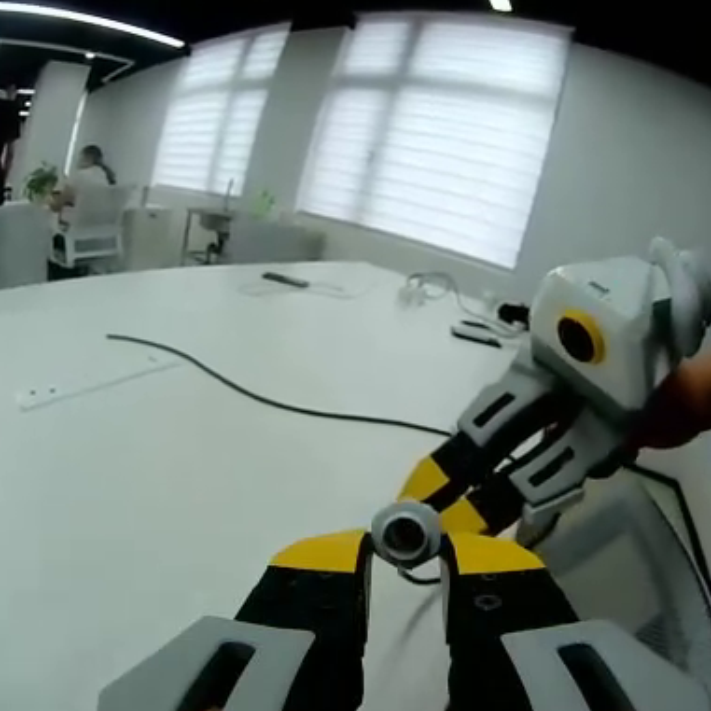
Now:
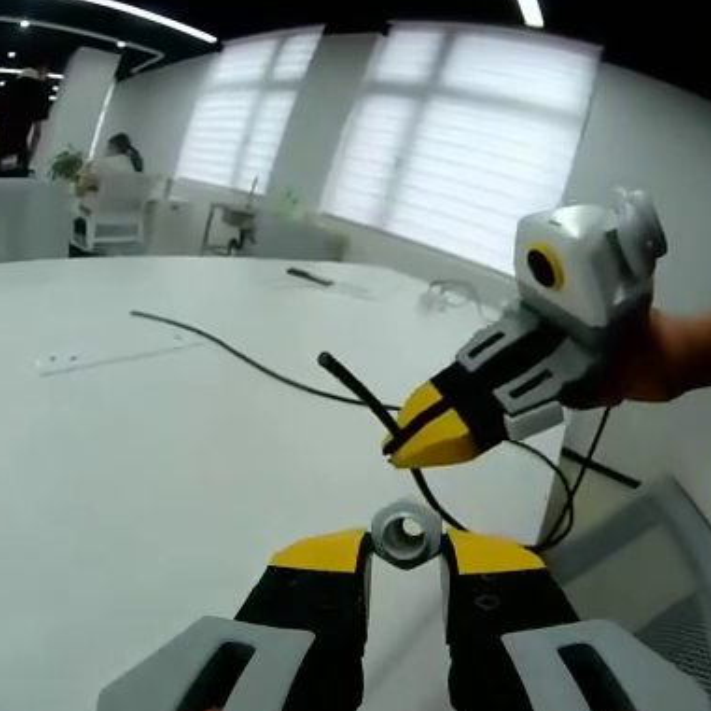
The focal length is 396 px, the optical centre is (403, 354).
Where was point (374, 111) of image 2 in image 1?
[344, 105]
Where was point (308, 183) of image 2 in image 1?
[283, 182]
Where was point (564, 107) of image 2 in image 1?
[536, 90]
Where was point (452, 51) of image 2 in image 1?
[420, 40]
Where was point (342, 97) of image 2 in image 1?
[312, 94]
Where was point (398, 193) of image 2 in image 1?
[373, 186]
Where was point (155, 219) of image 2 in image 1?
[134, 228]
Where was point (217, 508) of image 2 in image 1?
[198, 532]
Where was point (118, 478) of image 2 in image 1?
[104, 510]
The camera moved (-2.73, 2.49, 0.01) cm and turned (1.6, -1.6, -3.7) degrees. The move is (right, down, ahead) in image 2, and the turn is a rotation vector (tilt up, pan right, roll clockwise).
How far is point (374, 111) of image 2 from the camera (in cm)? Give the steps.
Same point in image 1: (344, 105)
Lens distortion: too large to triangulate
Depth by eye ~ 270.9 cm
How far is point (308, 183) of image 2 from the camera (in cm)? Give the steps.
Same point in image 1: (283, 182)
Lens distortion: too large to triangulate
Depth by eye ~ 305.8 cm
